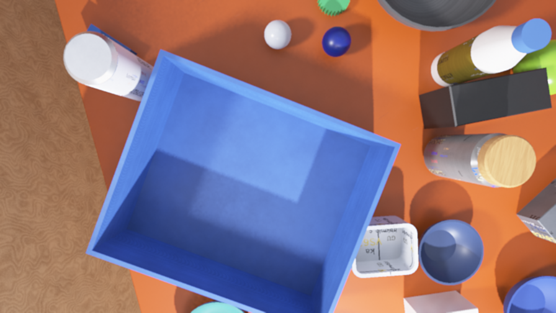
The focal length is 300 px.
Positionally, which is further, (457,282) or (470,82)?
(457,282)

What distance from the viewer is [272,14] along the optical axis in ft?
1.414

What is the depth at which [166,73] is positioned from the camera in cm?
36.9

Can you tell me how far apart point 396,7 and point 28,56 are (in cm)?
80.7

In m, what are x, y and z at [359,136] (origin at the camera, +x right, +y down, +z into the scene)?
(0.104, -0.026, 0.383)

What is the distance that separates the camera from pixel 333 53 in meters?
0.409

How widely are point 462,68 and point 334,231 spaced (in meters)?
0.275

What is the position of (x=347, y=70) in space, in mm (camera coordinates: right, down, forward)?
(101, -125, 438)

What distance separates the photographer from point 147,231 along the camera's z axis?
0.438m

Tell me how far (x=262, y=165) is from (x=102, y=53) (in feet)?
0.776

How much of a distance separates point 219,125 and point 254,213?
13.7 cm

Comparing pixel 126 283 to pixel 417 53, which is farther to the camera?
pixel 126 283

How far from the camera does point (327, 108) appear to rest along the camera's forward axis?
440 mm

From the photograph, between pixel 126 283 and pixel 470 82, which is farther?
pixel 126 283

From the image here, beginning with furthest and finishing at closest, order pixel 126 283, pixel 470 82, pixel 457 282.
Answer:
pixel 126 283 → pixel 457 282 → pixel 470 82

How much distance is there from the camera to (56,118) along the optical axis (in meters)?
0.754

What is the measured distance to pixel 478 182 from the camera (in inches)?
13.65

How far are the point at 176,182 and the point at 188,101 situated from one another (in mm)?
117

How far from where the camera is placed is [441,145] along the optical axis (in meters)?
0.405

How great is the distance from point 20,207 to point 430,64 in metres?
0.777

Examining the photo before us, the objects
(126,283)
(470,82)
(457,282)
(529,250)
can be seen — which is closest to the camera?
(470,82)

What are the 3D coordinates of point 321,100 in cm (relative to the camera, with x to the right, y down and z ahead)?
(6.4, -8.1, 43.9)

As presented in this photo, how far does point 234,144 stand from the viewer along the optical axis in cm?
43.6
